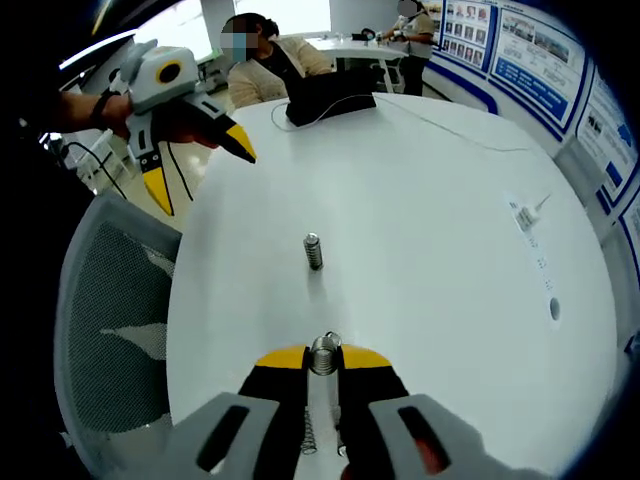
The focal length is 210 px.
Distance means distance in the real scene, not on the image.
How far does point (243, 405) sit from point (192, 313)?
0.223 meters

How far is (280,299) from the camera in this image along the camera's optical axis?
22.6 centimetres

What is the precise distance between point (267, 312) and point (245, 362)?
6.3cm

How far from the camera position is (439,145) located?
36.0 centimetres

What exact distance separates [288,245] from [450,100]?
339.0cm

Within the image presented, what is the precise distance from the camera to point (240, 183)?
32.4 cm

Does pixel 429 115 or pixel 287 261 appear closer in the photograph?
pixel 287 261

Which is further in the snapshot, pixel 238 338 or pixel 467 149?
pixel 467 149

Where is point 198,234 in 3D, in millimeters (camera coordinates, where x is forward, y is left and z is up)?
(277, 190, 20)

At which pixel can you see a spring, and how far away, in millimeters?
[313, 252], 205 millimeters

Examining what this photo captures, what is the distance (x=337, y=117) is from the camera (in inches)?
16.60

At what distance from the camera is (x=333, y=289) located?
0.751 ft

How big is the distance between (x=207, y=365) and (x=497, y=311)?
36.4 centimetres

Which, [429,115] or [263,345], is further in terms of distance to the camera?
[429,115]

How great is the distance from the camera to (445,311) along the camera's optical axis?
0.206m

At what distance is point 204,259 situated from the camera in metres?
0.256

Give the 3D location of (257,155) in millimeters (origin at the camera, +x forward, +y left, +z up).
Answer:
(362, 127, 177)

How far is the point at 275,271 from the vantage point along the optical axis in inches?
9.56
